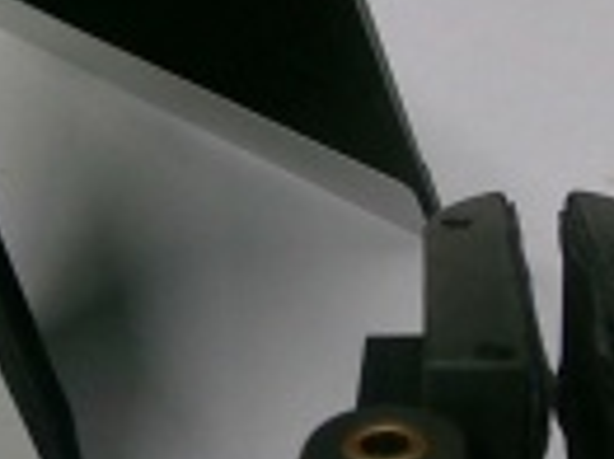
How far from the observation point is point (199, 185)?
0.236 metres

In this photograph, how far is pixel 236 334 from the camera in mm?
215

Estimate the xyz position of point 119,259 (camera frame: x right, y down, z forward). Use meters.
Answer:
(-0.039, 0.006, 0.227)

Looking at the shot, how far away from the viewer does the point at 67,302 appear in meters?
0.223

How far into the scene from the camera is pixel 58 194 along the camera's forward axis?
239 mm

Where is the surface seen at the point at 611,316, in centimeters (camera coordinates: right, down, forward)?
(2.5, 0.7, 8.1)

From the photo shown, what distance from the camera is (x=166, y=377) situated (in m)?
0.211

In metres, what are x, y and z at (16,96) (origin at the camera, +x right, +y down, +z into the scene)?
(-0.068, -0.032, 0.256)

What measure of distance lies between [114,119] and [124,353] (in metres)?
0.062

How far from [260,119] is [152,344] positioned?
2.39 inches

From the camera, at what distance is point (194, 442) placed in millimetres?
203

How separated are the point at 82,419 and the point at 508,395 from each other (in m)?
0.147

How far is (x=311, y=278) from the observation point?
220mm

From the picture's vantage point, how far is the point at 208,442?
203 mm

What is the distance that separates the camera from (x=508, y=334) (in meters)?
0.079
